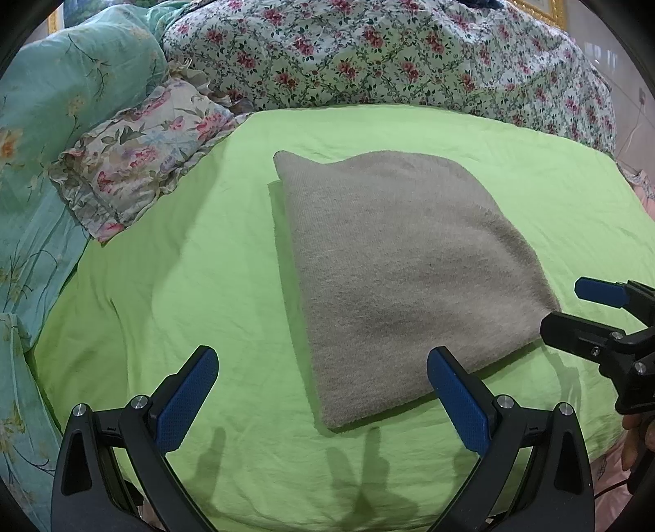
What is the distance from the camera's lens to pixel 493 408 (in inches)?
2.40

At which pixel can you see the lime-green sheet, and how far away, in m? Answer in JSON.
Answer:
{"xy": [184, 266], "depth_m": 0.281}

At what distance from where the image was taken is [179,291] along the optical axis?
10.07 inches

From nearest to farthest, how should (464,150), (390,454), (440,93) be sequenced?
(390,454), (464,150), (440,93)

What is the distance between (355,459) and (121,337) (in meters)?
0.27

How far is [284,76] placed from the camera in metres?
0.44

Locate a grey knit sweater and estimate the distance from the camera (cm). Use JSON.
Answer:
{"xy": [401, 266], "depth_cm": 18.5}

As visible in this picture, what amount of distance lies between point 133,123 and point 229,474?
1.906ft

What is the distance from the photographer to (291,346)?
0.683 ft

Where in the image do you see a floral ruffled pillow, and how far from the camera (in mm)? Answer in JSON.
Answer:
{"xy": [138, 163], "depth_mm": 344}

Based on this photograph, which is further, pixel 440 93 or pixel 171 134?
pixel 440 93

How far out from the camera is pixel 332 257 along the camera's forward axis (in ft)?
0.62

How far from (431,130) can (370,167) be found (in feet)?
0.82

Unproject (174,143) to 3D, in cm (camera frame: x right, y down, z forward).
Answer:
(-29.5, -26.2, 38.9)

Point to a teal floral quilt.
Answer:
(49, 122)

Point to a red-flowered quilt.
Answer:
[389,53]

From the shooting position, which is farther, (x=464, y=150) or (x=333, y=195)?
(x=464, y=150)

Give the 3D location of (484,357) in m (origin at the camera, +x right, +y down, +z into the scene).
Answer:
(0.117, 0.059, 0.152)

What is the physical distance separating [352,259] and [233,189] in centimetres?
27.0

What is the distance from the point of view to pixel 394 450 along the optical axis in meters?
0.15

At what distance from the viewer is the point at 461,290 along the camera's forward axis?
0.18 meters

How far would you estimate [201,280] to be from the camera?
264mm
